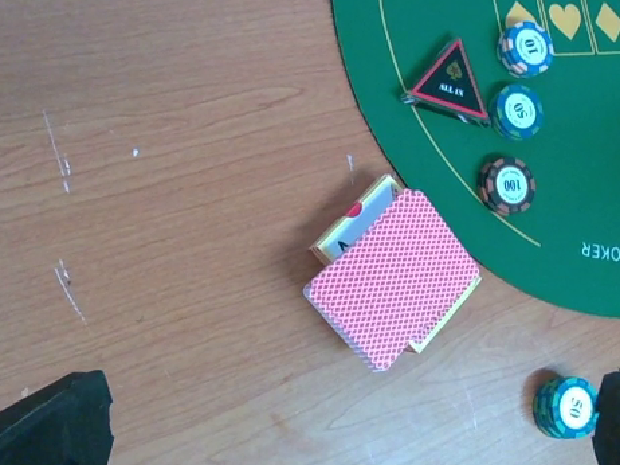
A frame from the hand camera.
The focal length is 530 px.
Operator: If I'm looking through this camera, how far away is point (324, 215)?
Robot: Approximately 0.329 m.
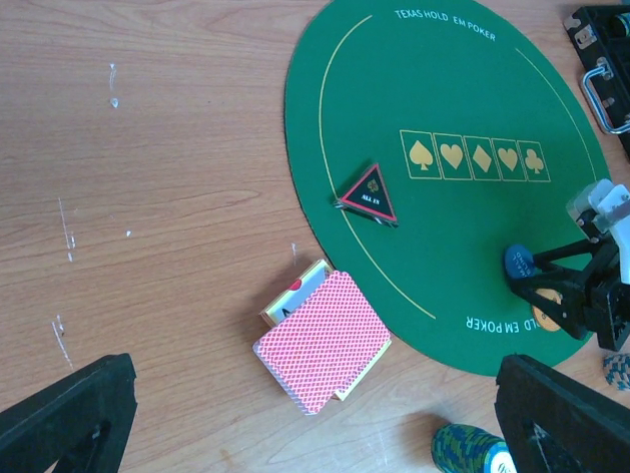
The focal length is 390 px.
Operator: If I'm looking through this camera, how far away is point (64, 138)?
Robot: Approximately 0.283 m.
